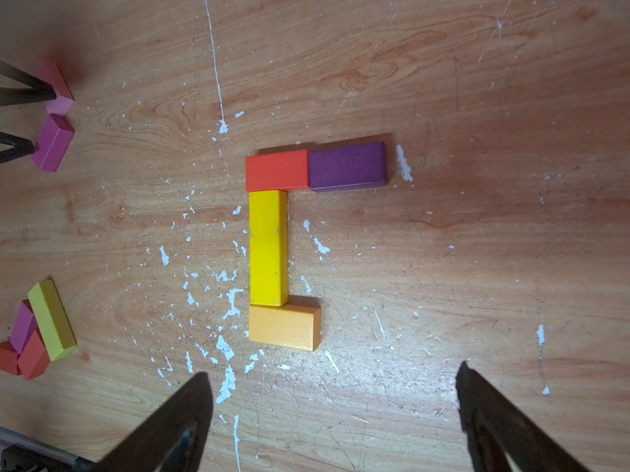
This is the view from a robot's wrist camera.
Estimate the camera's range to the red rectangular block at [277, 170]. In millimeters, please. 222mm
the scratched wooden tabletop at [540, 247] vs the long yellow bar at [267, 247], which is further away the long yellow bar
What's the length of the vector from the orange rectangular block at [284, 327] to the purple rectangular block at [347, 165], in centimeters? 13.1cm
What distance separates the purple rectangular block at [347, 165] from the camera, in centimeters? 20.3cm
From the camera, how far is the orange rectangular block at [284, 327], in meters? 0.219m
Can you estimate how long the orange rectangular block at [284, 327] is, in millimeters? 64mm
